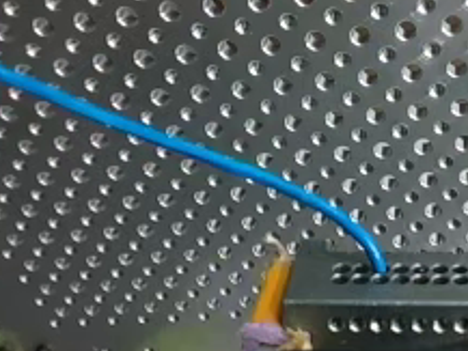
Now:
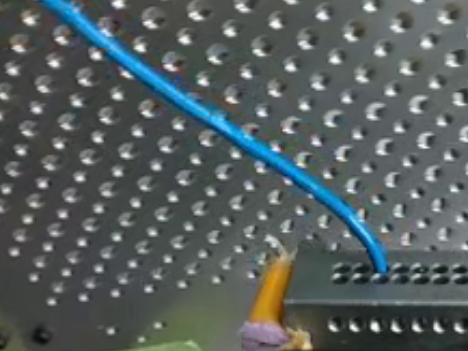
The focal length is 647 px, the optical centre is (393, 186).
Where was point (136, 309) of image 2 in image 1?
[128, 335]
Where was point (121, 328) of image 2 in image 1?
out of view
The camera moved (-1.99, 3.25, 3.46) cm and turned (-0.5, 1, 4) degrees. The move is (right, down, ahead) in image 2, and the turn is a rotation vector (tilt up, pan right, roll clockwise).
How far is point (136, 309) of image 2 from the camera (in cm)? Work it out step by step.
Match in image 1: (128, 335)
Lens distortion: small
Without the rotation = (128, 335) rotated by (0.5, -1, -4) degrees = (126, 349)
Parallax in y = 349 - 309 = 40 px
Pixels from centre = 349 - 186 = 163 px
Depth = (focal length × move down - pixels from centre × move ahead) / parallax = (647 × 3.25 - 163 × 3.46) / 40 = (2102.75 - 563.98) / 40 = 1538.77 / 40 = 38.5 cm
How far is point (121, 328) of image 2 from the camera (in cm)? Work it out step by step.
Match in image 1: out of view, so can't triangulate
Depth by eye ≈ 39.0 cm
